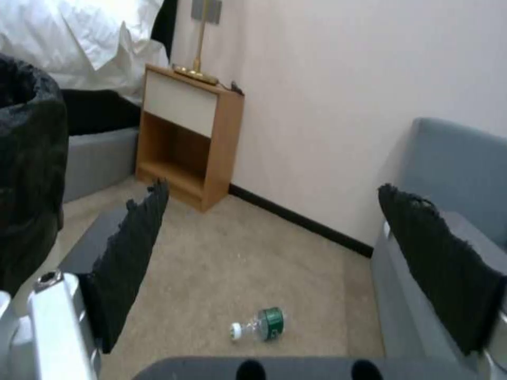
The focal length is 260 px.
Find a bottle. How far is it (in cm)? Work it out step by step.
Pixel: (259, 324)
Opposite edges: (231, 324), (284, 324)
Size in the image = 284 - 231 = 53 px
Physical size ~ 15.3 cm
Distance from the camera = focal length * physical size / size in the image = 260 * 15.3 / 53 = 75.1 cm
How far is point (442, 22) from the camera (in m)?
1.11
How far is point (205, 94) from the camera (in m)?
1.12
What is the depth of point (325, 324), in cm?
85.0
